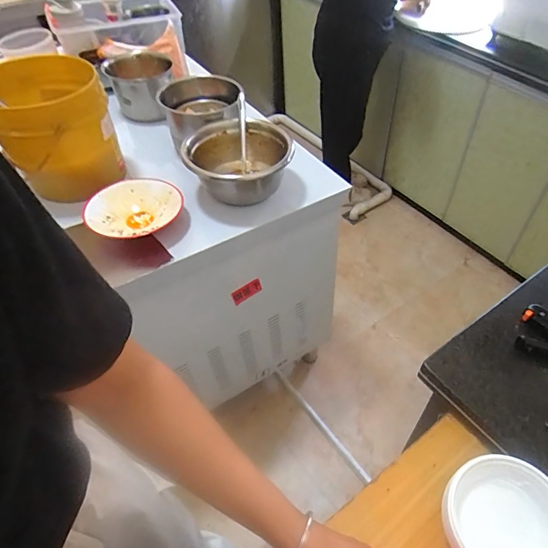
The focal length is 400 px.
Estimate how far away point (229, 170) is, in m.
0.826
